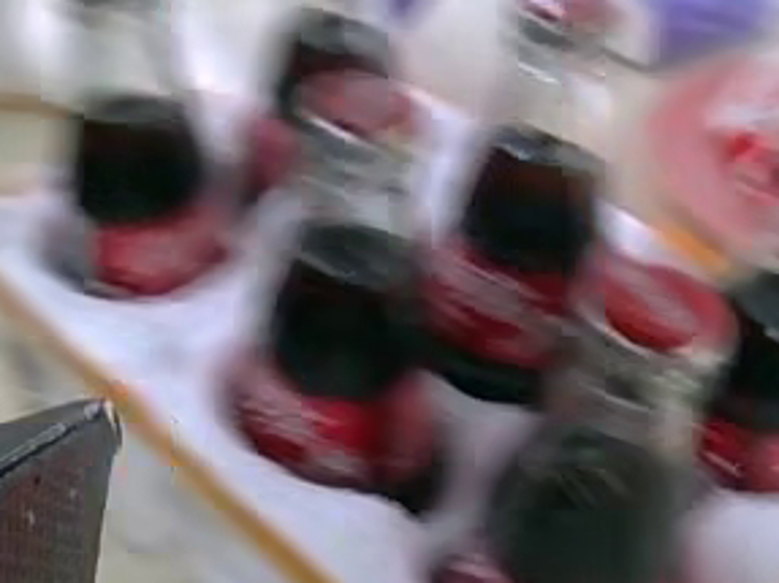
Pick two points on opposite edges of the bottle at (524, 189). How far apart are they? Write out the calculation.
Actual span ≈ 3.6 cm
Opposite edges: (475, 173), (596, 213)
Span in pixels = √((596 − 475)² + (213 − 173)²) = 127 px
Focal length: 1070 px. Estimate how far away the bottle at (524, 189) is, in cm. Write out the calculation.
Distance from the camera = focal length × actual span ÷ span in pixels = 1070 × 3.6 ÷ 127 = 30.3 cm
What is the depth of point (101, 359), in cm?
30.1
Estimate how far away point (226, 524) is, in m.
0.289
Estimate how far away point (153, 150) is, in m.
0.301
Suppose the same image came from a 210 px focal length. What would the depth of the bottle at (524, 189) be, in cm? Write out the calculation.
Distance from the camera = focal length × actual span ÷ span in pixels = 210 × 3.6 ÷ 127 = 6.0 cm
